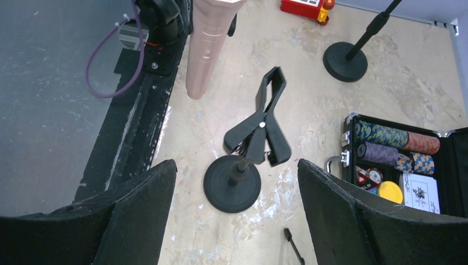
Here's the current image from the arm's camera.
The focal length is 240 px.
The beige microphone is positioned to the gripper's left.
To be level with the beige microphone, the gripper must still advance 11 cm.
